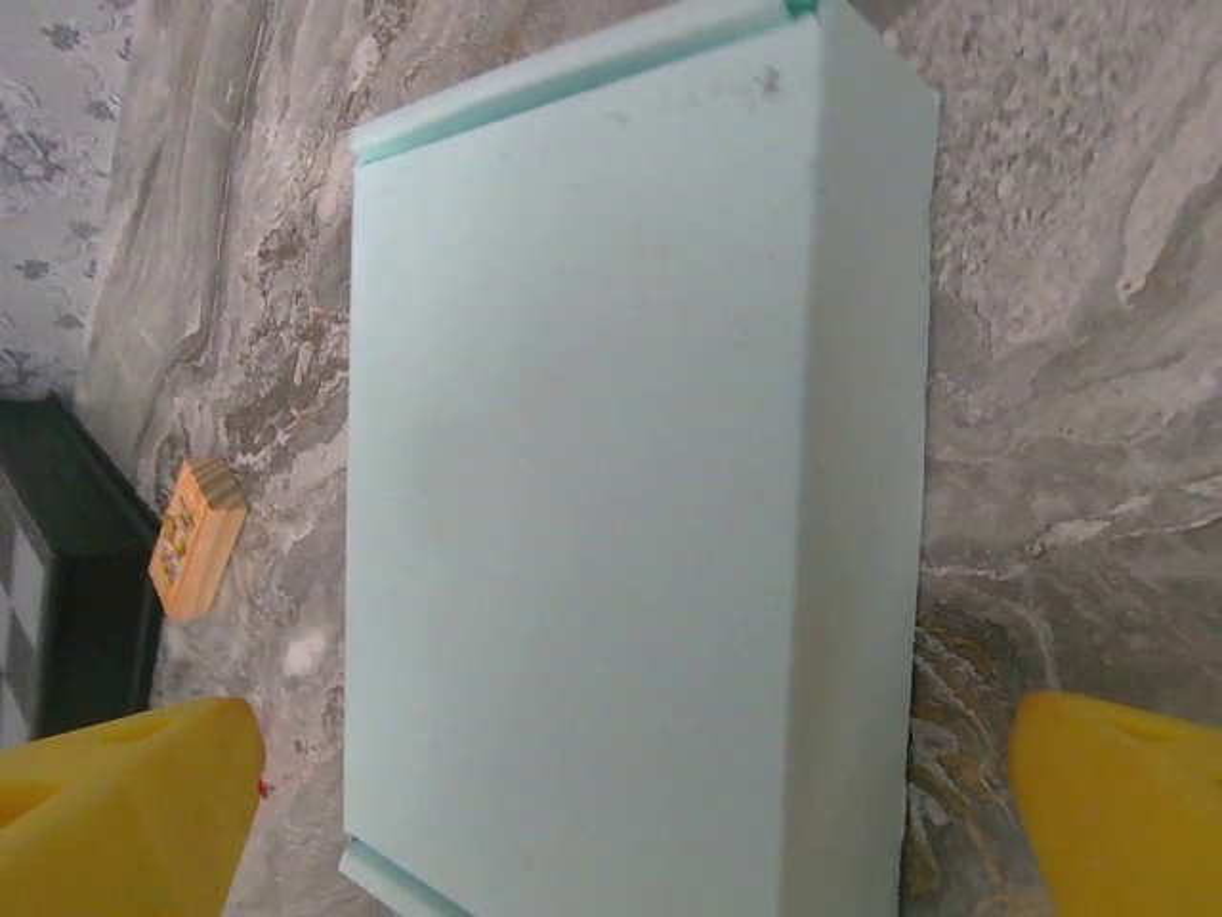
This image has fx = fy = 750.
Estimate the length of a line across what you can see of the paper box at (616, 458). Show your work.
Actual size ≈ 10.7 cm
Edges: (351, 454), (923, 463)
Size in the image = √((923 − 351)² + (463 − 454)²) = 572 px
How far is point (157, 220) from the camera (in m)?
0.32
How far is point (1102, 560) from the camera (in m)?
0.11
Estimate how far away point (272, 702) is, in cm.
26.8
